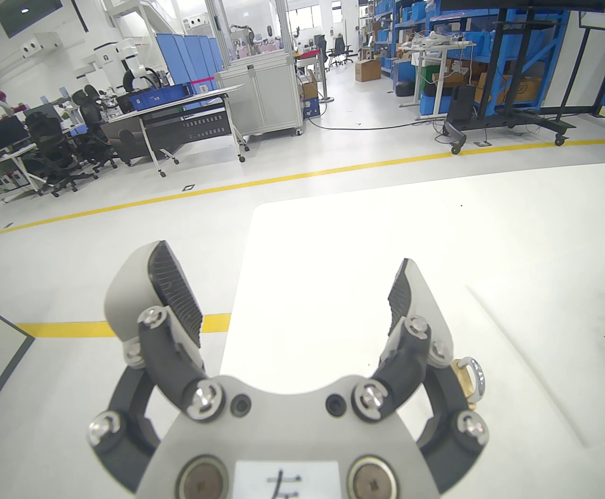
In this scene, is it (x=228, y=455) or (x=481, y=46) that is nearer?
(x=228, y=455)

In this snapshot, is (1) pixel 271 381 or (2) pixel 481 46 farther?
(2) pixel 481 46

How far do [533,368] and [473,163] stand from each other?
6.984 ft

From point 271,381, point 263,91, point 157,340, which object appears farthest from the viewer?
point 263,91

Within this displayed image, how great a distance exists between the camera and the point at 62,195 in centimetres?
290.3

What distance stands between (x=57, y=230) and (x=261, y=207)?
2844 mm

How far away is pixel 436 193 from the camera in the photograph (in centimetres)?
45.1

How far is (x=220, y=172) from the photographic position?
2425mm

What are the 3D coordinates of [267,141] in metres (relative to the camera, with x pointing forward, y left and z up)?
(2.864, 0.327, 1.396)

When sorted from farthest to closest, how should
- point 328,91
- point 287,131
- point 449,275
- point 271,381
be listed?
point 328,91 → point 287,131 → point 449,275 → point 271,381

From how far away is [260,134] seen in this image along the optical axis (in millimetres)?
3085

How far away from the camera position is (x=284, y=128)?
2.89m

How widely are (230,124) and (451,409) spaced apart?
108.67 inches

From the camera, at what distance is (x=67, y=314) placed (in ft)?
4.36

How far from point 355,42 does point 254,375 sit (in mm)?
7145

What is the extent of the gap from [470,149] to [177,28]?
5.90 metres

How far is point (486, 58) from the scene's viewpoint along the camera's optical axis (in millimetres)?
2006

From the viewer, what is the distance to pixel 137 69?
2621mm

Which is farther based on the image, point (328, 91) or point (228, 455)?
point (328, 91)

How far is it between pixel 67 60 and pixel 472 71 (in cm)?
554.5

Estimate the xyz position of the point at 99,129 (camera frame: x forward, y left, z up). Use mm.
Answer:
(3009, 2741, 1706)

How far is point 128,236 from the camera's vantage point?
1.83m

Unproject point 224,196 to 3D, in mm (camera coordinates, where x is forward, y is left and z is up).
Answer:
(2005, 611, 480)
